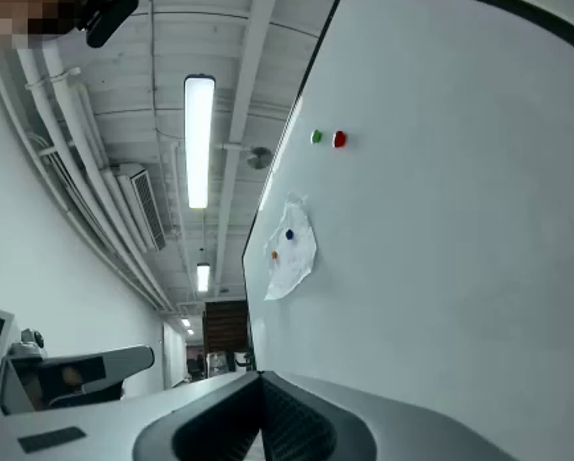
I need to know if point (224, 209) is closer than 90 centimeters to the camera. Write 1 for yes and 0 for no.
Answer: 0
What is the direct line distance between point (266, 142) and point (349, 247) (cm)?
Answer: roughly 184.8 centimeters
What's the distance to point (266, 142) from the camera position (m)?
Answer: roughly 1.924 meters
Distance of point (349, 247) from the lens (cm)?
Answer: roughly 33.1 centimeters
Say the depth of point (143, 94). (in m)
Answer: roughly 1.215 meters
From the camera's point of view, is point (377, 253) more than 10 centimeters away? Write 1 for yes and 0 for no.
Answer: 1
